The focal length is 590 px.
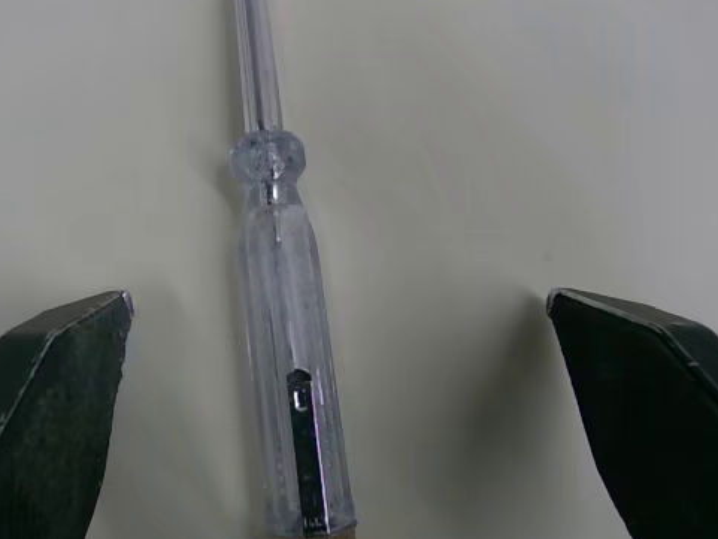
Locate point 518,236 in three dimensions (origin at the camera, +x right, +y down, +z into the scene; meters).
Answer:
(0.029, -0.006, 0.111)

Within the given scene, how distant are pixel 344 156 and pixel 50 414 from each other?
68 millimetres

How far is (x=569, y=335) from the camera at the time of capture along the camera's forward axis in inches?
3.69

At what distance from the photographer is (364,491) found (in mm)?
96

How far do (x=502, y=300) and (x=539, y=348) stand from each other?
1.0cm

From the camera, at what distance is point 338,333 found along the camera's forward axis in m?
0.10

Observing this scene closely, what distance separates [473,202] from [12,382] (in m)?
0.08

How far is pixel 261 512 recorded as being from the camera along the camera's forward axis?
9.4 cm

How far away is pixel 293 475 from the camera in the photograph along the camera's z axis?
0.296 feet

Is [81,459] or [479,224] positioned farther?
[479,224]

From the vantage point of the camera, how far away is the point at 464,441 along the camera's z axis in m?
0.10

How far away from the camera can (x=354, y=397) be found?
0.326 ft

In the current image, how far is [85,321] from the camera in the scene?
0.08 meters

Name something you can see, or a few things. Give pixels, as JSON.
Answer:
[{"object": "clear tester screwdriver", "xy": [278, 314]}]

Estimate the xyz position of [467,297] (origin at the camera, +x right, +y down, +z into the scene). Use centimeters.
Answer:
(1.9, 0.5, 10.6)

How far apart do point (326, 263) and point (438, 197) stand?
0.03m
